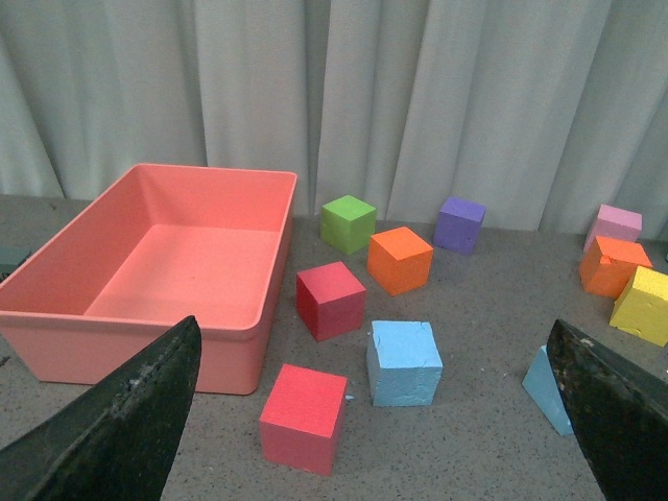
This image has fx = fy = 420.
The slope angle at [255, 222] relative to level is 87 deg.
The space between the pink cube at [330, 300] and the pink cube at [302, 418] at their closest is 4 in.
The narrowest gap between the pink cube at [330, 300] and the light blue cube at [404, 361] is 2 in.
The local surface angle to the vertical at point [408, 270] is 0 deg.
